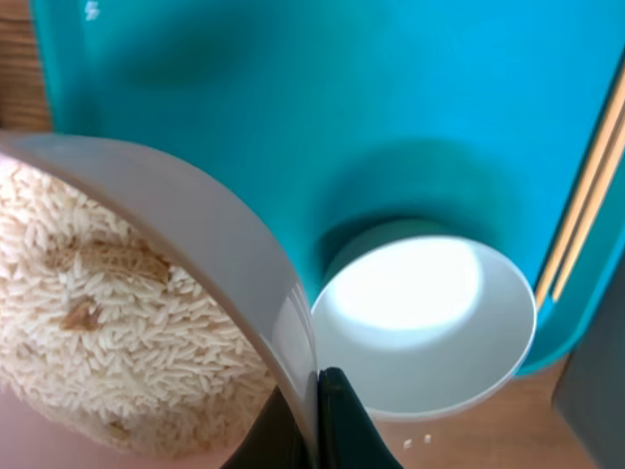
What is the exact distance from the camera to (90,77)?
0.207m

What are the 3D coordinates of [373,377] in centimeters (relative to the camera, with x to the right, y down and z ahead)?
(3.7, 8.8, 26.0)

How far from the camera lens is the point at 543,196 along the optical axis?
23.5cm

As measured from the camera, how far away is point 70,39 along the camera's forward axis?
0.642ft

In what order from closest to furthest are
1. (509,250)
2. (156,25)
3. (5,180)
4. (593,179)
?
(5,180) → (156,25) → (593,179) → (509,250)

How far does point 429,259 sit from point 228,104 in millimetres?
142

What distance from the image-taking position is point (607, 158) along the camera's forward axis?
222 millimetres

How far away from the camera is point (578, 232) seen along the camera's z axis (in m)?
0.242

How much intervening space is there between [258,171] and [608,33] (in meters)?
0.184

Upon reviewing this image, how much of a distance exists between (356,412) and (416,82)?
17.9cm

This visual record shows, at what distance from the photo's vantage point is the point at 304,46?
0.202m

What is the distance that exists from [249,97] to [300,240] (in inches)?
3.33

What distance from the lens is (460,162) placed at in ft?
0.744

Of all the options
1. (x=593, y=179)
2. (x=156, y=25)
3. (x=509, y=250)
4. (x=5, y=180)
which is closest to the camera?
(x=5, y=180)

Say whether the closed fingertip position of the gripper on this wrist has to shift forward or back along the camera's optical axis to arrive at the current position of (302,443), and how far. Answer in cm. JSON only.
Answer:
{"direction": "back", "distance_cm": 2.8}

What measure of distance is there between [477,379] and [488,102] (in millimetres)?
155

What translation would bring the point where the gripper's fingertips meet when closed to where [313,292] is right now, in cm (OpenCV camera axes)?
(0.1, 0.2, 17.0)

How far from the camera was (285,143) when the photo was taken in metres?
0.223

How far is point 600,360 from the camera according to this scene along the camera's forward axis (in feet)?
0.871

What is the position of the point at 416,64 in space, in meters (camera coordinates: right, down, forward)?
(0.050, -0.083, 0.205)

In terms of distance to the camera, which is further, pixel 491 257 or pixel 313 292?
pixel 313 292

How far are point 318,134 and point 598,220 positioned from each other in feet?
0.545

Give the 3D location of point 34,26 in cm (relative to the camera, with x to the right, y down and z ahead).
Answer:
(-13.2, -9.8, 19.9)

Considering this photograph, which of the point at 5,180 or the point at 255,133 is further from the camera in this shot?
the point at 255,133

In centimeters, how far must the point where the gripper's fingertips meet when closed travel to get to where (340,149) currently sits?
15.2

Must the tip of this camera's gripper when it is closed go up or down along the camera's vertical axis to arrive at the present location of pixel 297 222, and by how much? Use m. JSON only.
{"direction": "up", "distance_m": 0.041}

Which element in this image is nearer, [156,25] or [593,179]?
[156,25]
